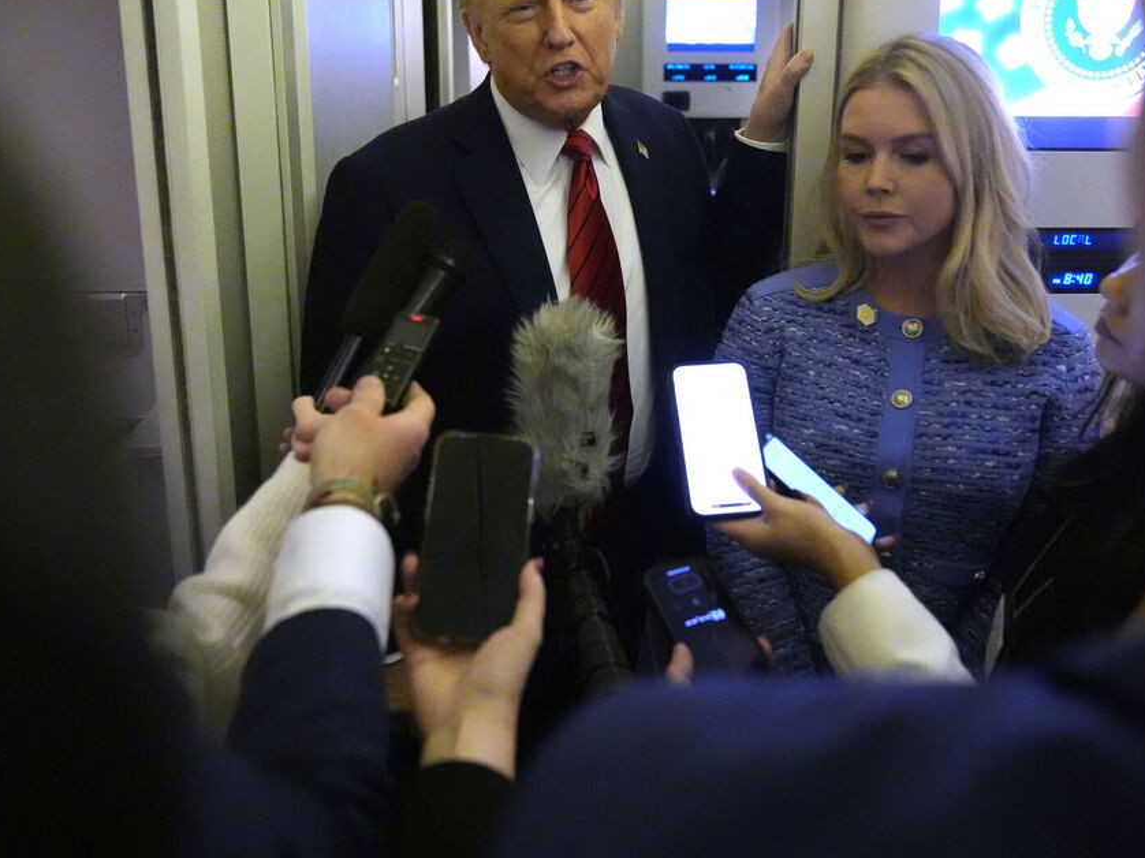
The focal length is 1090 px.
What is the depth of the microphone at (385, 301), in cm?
103.0
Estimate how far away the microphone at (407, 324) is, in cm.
98.0
